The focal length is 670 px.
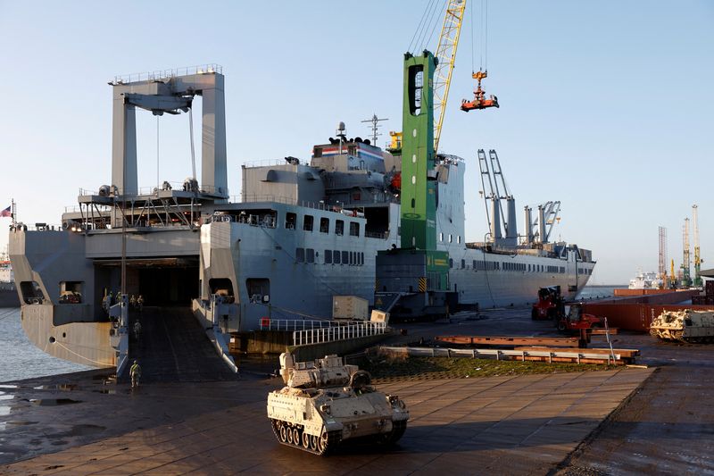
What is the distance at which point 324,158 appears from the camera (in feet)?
187

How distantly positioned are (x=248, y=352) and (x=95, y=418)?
15849mm

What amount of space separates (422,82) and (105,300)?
27.1m

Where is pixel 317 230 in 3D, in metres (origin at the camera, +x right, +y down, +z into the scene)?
(-2.53, -0.45, 42.50)

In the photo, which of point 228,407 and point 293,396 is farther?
point 228,407

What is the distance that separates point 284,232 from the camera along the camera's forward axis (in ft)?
128

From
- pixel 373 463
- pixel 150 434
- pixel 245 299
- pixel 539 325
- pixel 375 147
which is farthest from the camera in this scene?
pixel 375 147

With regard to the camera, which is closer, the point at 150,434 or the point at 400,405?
the point at 400,405

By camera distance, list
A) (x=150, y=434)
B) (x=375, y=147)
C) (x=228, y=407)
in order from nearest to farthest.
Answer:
1. (x=150, y=434)
2. (x=228, y=407)
3. (x=375, y=147)

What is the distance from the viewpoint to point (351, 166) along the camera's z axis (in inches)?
2206

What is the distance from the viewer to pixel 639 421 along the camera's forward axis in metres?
15.6

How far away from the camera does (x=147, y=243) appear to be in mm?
38812

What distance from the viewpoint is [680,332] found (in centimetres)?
3338

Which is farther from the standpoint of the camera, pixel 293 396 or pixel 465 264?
pixel 465 264

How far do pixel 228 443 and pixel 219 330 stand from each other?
56.7 feet

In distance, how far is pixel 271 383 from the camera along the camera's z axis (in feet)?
82.8

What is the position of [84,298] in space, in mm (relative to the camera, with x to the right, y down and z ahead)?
(-16379, 3646, 40156)

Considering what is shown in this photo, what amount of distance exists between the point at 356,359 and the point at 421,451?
15916 millimetres

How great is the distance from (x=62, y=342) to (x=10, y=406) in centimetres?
1506

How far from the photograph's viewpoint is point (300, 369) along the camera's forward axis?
1588cm

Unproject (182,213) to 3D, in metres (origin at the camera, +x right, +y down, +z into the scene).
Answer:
(-10.52, -1.45, 40.31)

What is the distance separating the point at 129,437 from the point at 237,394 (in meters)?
6.52

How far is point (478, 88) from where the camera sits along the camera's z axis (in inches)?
2210
